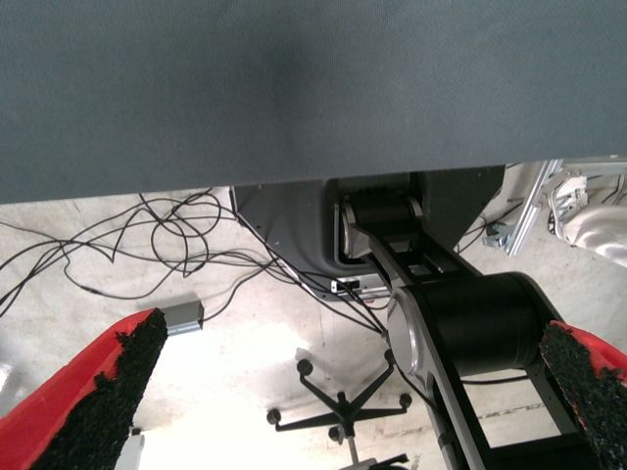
Input: Please tell me the depth of the spot at <68, 339> as seen from the camera. No need to be exact.
Output: 1.3 m.
Input: Give me the range from the camera to the spot at <23, 72>. No need to be exact.
Output: 0.1 m.
Input: Please determine how far apart the spot at <470, 242> and the spot at <68, 339> are. No need to be exact.
Output: 1.5 m.
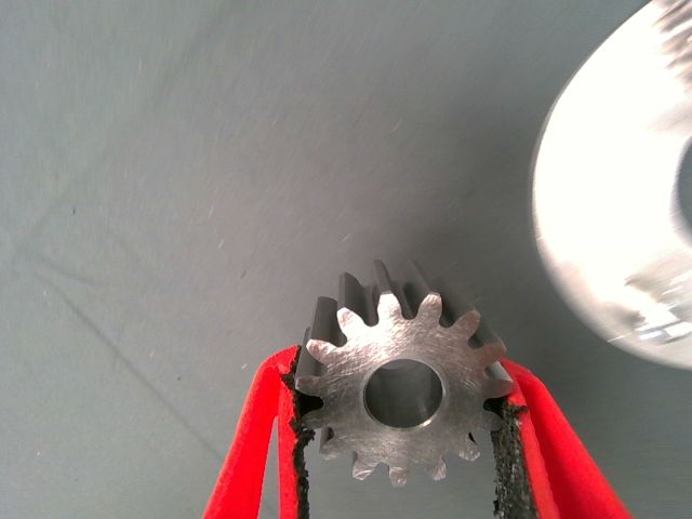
Input: Please tell me the depth of the spot at <20, 315> as seen from the camera. No need to be exact.
Output: 0.2 m.
Input: Please determine how far apart the spot at <414, 302> and the spot at <20, 315> are. No need to be exact.
Output: 0.2 m.
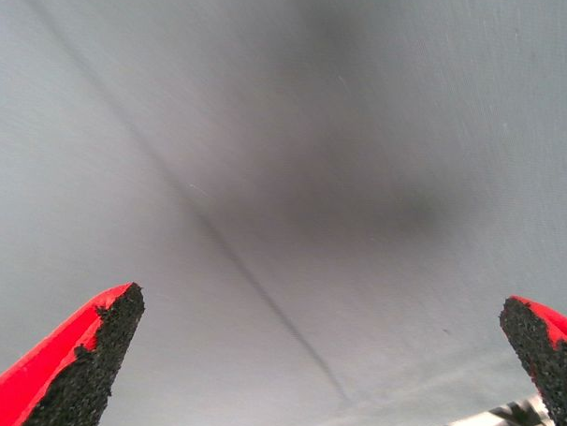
Input: Please tell me the depth of the spot at <347, 366> as seen from the camera. No need to be exact.
Output: 0.2 m.
Input: Please determine how far apart the spot at <557, 420> and the spot at <34, 197> are. No need to be exact.
Output: 0.2 m.
